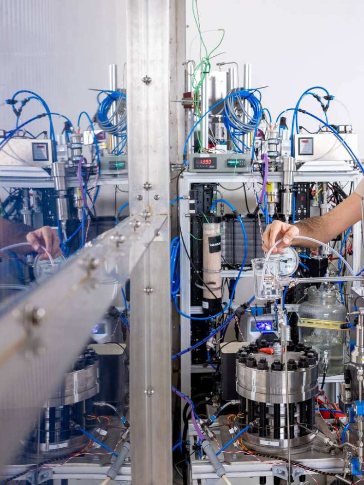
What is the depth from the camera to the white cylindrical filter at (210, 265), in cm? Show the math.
Opposite edges: (212, 223), (212, 299)
Physical size parallel to the image plane ≈ 36.8 cm
Size in pixels = 299 − 223 = 76 px
Focal length ≈ 610 px
Depth = focal length × physical size / size in pixels = 610 × 36.8 / 76 = 295.4 cm
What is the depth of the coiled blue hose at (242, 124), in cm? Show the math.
Opposite edges: (245, 88), (237, 151)
Physical size parallel to the image plane ≈ 33.1 cm
Size in pixels = √((245 − 237)² + (151 − 88)²) = 64 px
Depth = focal length × physical size / size in pixels = 610 × 33.1 / 64 = 315.5 cm
